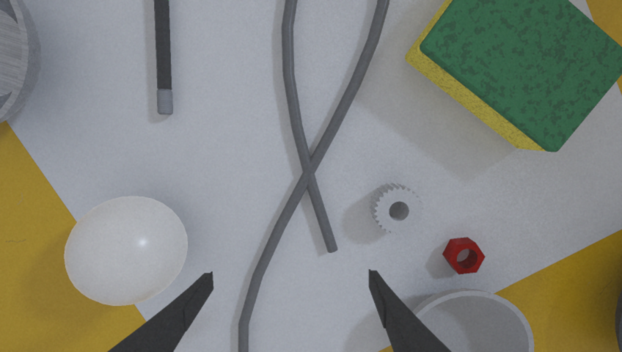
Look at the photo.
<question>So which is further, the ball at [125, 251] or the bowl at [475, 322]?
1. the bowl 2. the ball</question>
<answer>1</answer>
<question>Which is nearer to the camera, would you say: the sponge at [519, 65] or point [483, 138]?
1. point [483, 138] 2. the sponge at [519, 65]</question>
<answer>2</answer>
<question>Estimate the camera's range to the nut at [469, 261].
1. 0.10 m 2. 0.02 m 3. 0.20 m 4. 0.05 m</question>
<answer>3</answer>
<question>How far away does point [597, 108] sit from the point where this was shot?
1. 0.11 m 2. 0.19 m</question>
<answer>2</answer>
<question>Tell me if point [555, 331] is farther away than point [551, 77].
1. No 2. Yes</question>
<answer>2</answer>
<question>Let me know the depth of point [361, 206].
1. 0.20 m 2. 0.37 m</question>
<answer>1</answer>
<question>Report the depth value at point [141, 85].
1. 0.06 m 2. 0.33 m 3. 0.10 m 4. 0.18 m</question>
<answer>4</answer>
